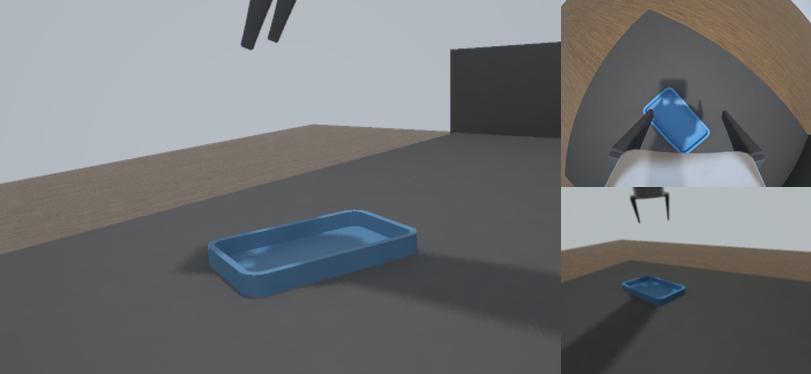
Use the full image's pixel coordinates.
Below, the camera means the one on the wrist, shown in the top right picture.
1. Work out how far pixel x=682, y=3 is from the camera's viewpoint. [cm] Leave out the unit.
111.2
2. From the camera's point of view, is pixel x=578, y=121 or pixel x=667, y=11 farther away?
pixel x=667, y=11
3. In three-dimensional space, how far apart are the tray at x=676, y=121 and pixel x=629, y=120, in cm? Leave out the unit.
16.7
4. So is the tray at x=676, y=121 further from the camera than 20 cm, would you say? Yes or no?
Yes.
